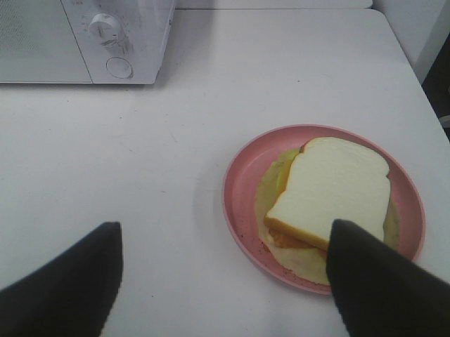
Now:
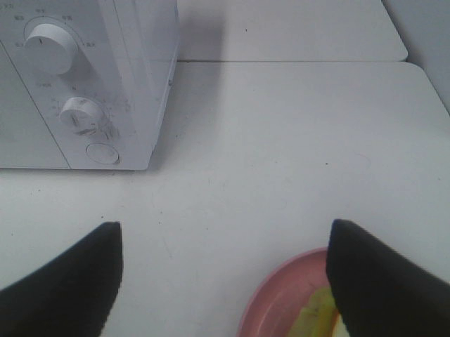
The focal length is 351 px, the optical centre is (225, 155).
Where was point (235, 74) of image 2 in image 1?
[226, 18]
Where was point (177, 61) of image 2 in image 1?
[176, 8]
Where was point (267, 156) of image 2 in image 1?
[251, 77]
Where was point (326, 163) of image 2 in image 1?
[298, 81]
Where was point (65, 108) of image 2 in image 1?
[93, 21]
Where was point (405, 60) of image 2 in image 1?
[370, 7]
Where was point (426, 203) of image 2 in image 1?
[373, 106]
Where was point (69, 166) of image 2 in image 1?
[91, 81]
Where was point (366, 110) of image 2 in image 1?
[333, 44]
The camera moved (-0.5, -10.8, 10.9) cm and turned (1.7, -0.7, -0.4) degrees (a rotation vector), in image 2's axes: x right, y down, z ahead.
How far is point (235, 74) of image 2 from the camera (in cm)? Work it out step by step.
Match in image 1: (226, 18)
Lens distortion: small
Corrected for the turn = (226, 18) rotated by (-1.7, 0.7, 0.4) degrees = (231, 30)
Disparity in y = 30 - 74 = -44 px
Pixels from centre = 30 - 155 = -125 px
Depth = (focal length × move down - pixels from centre × move ahead) / disparity = (351 × (-10.8) - (-125) × 10.9) / (-44) = (-3790.8 - (-1362.5)) / (-44) = -2428.3 / (-44) = 55.2 cm
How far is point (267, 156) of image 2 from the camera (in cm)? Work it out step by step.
Match in image 1: (251, 77)
Lens distortion: small
Corrected for the turn = (251, 77) rotated by (-1.7, 0.7, 0.4) degrees = (256, 88)
Disparity in y = 88 - 156 = -68 px
Pixels from centre = 88 - 155 = -67 px
Depth = (focal length × move down - pixels from centre × move ahead) / disparity = (351 × (-10.8) - (-67) × 10.9) / (-68) = (-3790.8 - (-730.3)) / (-68) = -3060.5 / (-68) = 45.0 cm
